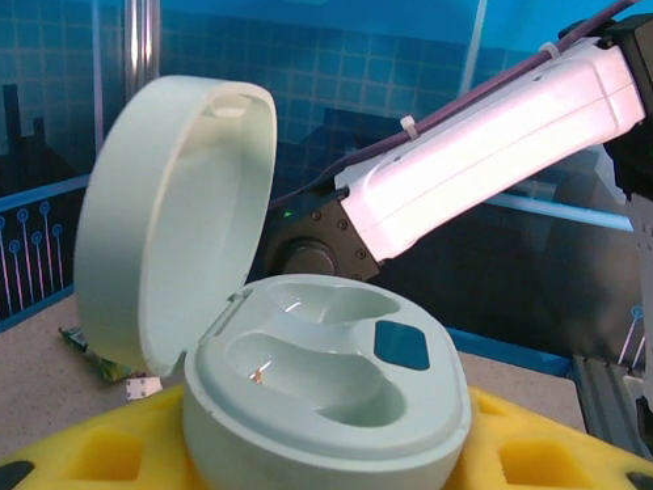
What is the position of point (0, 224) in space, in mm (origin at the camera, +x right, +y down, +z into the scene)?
(-419, -26, 645)

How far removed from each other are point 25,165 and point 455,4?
60.2cm

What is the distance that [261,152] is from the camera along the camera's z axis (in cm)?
9.7

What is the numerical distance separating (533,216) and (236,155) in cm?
68.2

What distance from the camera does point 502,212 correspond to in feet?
2.35

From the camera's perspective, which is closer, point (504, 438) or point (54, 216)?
point (504, 438)

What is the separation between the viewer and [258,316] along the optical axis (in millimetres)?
81

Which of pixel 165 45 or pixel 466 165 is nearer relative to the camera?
pixel 466 165

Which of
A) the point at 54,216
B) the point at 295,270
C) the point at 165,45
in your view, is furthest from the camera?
the point at 165,45

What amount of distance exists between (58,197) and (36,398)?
0.31 metres

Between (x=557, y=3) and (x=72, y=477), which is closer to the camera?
(x=72, y=477)

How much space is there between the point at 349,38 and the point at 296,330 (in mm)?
696

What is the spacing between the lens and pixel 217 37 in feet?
2.50

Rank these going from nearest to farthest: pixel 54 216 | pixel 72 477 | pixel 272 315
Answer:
1. pixel 72 477
2. pixel 272 315
3. pixel 54 216

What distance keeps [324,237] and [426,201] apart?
0.215 feet

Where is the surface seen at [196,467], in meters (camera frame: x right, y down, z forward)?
(-0.016, 0.028, 0.065)

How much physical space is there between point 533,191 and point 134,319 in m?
0.71

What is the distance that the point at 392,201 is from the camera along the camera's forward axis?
1.006 ft

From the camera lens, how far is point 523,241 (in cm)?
72.0

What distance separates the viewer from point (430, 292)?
0.79m

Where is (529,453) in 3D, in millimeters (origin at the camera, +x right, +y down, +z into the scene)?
(27, 28, 69)

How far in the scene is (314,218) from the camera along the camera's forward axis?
0.30 meters

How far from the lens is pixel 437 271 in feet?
2.54
